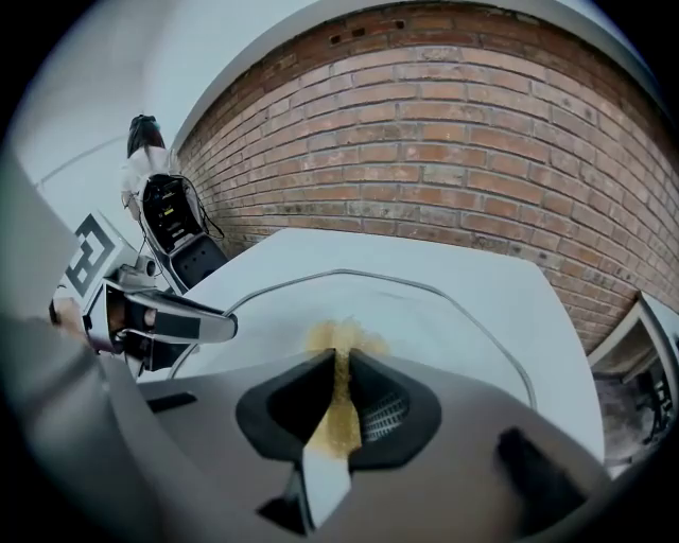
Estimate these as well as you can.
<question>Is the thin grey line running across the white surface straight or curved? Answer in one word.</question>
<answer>Curved</answer>
<question>What's the camera depth reading for the surface at (376, 298)?</question>
<answer>260 millimetres</answer>
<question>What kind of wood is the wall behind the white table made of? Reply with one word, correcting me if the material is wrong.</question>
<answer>Brick</answer>
<question>What's the z-distance of the point near (447, 313) from the camera?</question>
<answer>214 millimetres</answer>
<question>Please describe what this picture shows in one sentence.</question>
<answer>A fisheye view shows a gripper holding something yellowish over a white table, with a reddish brick wall behind it and another gripper-like device and a person to the left.</answer>
